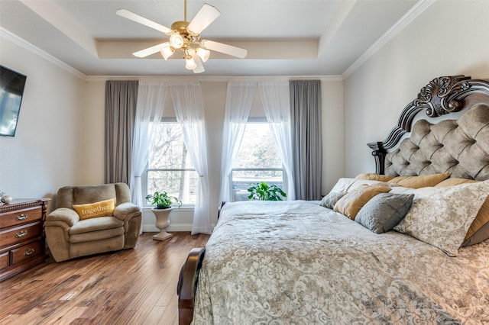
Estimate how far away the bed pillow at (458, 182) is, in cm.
167.8
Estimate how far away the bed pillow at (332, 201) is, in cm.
250.0
